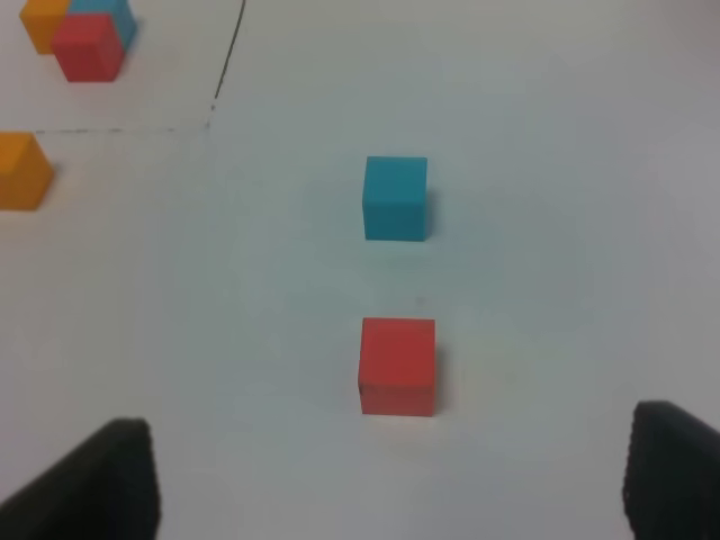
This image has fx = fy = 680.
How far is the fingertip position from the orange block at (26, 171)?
44.3 cm
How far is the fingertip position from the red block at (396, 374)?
23.6 cm
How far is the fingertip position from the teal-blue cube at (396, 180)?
33.2 cm
